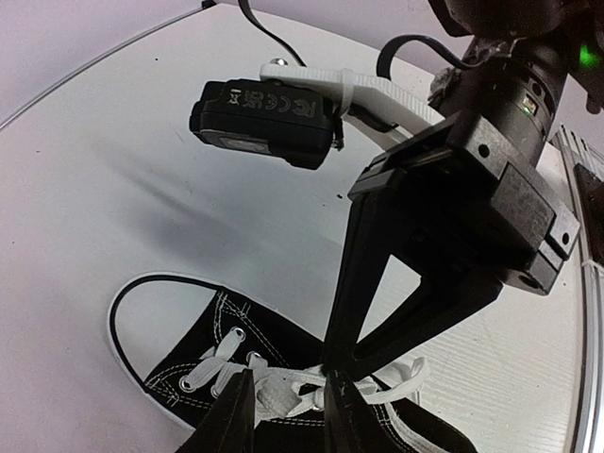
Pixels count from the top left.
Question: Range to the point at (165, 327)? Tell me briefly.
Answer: Close to 6.3 in.

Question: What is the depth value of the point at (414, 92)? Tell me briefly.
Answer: That's 16.4 in.

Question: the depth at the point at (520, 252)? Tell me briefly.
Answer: It's 3.5 in away.

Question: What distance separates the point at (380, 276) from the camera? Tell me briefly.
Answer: Its depth is about 4.5 in.

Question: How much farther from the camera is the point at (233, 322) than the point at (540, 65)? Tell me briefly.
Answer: The point at (233, 322) is 2.9 in farther back.

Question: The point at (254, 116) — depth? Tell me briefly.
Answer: The depth is 4.2 in.

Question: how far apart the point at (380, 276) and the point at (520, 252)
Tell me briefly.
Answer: About 2.0 in.

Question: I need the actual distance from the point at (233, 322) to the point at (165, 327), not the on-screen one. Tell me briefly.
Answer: Just about 1.5 in.

